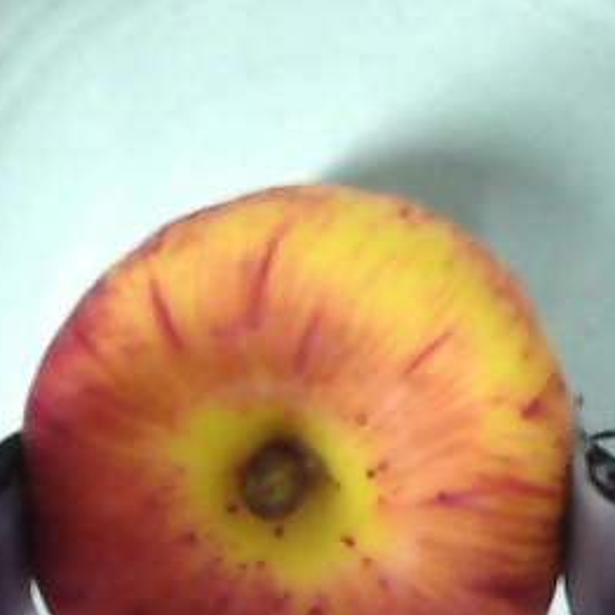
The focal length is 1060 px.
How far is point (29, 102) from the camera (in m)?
0.190
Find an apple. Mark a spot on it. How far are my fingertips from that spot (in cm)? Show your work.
Where the fingertips would meet: at (301, 461), depth ≈ 13.4 cm
Apple: at (301, 418), depth ≈ 11.8 cm
Ahead = object depth - fingertip depth = 11.8 - 13.4 = -1.6 cm
Right of the fingertips ≈ 0.0 cm
Down from the fingertips ≈ -0.8 cm
Distance = √(ahead² + right² + down²) = √((-1.6)² + 0.0² + (-0.8)²) = 1.8 cm
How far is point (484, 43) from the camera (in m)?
0.180
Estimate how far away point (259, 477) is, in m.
0.120
